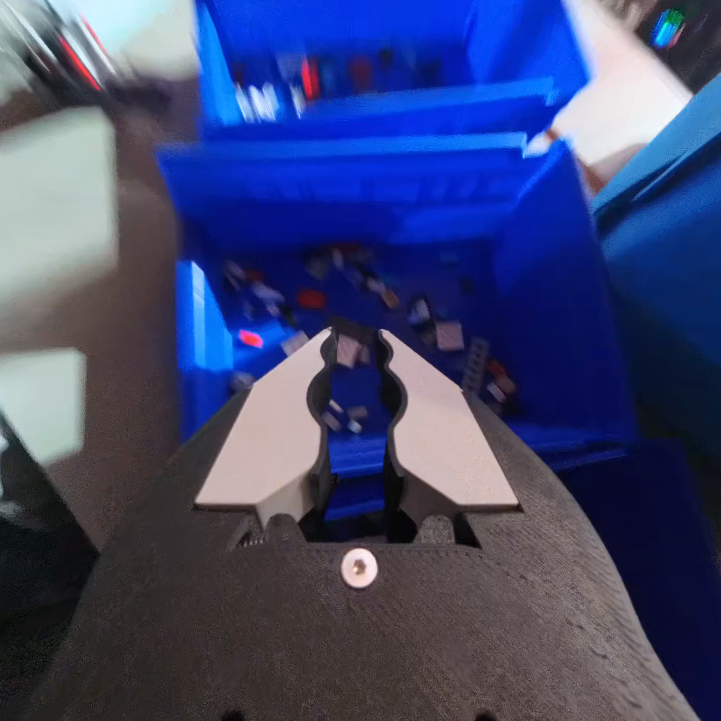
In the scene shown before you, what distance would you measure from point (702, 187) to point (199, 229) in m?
0.32

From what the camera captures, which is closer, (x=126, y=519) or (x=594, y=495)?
(x=126, y=519)

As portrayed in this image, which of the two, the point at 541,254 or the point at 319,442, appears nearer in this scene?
the point at 319,442

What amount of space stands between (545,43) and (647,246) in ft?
0.66

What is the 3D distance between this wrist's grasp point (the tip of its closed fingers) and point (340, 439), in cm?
13.9

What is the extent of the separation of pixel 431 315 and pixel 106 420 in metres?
0.30

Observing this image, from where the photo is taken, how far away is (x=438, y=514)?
6.6 centimetres

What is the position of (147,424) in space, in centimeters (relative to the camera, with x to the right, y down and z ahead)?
(-18.3, 5.5, 26.0)

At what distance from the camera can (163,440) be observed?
25.9cm

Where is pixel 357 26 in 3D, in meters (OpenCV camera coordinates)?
(-0.003, -0.349, 0.317)

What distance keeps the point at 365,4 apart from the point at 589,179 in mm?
290

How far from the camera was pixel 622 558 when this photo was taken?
219 millimetres

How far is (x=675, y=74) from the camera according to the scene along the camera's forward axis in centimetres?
126.3

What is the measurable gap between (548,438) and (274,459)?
0.18 meters

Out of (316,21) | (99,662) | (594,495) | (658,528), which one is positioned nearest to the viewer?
(99,662)

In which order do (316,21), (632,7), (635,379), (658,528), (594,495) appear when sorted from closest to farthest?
(658,528) < (594,495) < (635,379) < (316,21) < (632,7)

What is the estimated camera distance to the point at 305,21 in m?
0.31

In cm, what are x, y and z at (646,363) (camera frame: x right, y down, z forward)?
(20.8, 0.2, 22.0)

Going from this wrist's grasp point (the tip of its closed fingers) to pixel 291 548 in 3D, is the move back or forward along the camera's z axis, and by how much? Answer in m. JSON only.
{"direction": "back", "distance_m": 0.100}

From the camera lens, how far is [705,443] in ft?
0.83

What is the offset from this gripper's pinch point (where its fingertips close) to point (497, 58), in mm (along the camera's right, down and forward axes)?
(136, -282, 145)

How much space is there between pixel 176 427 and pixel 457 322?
0.27 m

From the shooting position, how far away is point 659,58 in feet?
4.15

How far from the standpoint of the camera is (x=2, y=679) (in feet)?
0.76

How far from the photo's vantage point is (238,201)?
22.5 cm

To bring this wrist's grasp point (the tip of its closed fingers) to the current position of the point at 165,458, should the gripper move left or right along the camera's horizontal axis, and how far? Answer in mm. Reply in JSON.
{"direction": "left", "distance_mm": 165}

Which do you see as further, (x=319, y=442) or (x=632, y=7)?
(x=632, y=7)
